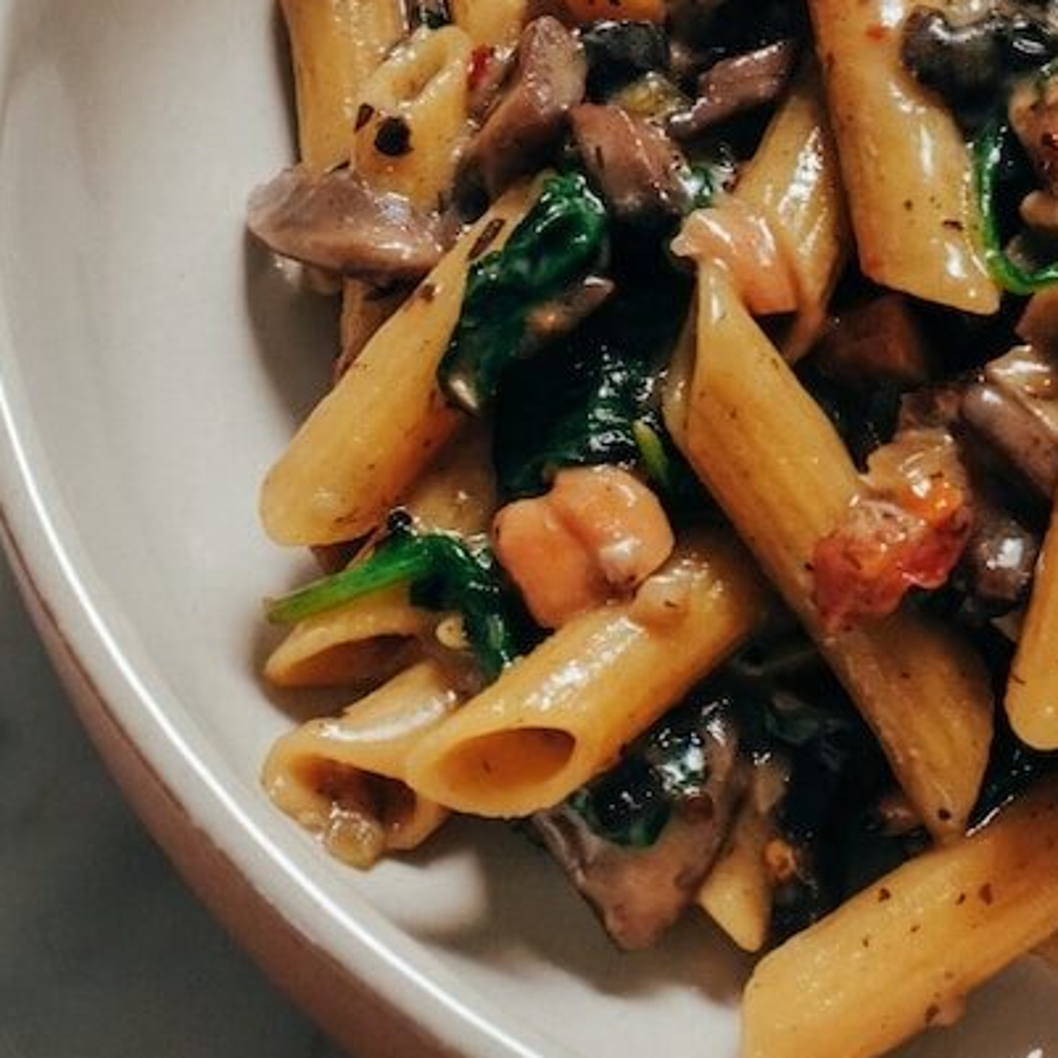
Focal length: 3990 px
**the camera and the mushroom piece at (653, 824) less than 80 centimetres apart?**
Yes

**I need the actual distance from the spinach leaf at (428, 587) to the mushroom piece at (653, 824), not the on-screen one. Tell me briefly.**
~3.0 centimetres

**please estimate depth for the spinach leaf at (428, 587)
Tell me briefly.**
34.8 centimetres or so.

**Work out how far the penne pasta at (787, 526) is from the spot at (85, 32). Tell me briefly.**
~8.2 centimetres

